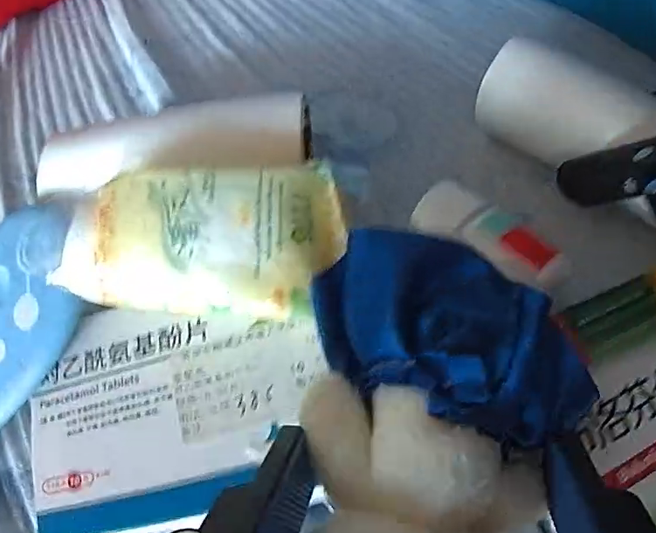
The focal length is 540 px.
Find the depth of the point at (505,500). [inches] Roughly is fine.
approximately 4in

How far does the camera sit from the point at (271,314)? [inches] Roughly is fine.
approximately 5in

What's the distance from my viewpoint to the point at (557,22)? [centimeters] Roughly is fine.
approximately 28cm

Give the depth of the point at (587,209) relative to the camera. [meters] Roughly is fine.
approximately 0.19m

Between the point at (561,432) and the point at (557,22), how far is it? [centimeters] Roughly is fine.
approximately 27cm

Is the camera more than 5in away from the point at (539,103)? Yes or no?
yes

